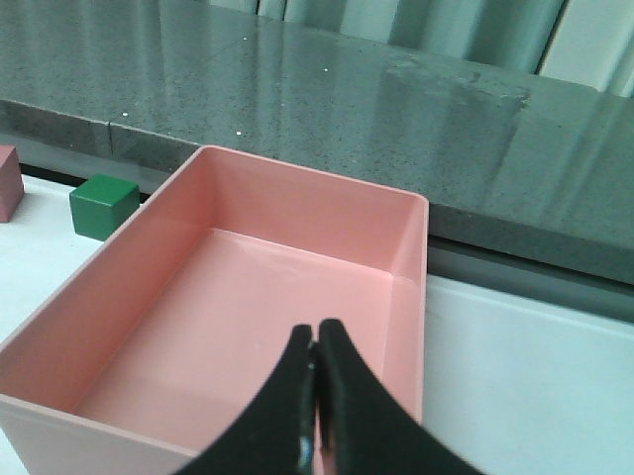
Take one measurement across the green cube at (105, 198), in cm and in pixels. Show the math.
Actual size ≈ 7.3 cm
Edge pixels: (74, 229), (125, 180)
Size in pixels = √((125 − 74)² + (229 − 180)²) = 71 px
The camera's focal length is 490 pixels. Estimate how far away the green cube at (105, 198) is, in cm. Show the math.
Depth = focal length × actual size / size in pixels = 490 × 7.3 / 71 = 50.4 cm
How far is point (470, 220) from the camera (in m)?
0.508
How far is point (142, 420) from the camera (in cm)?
35.5
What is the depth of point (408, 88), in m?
0.817
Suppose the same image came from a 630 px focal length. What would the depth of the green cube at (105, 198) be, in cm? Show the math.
Depth = focal length × actual size / size in pixels = 630 × 7.3 / 71 = 64.8 cm
